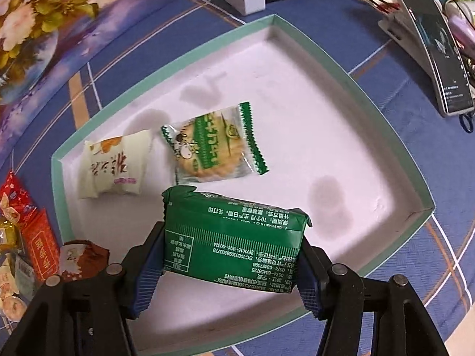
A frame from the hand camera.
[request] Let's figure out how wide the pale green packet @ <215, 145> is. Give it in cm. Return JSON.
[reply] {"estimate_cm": 6.1}
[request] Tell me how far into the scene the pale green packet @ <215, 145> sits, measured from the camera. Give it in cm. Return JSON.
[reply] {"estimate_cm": 16.2}
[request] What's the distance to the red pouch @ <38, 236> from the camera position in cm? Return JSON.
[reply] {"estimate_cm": 20.0}
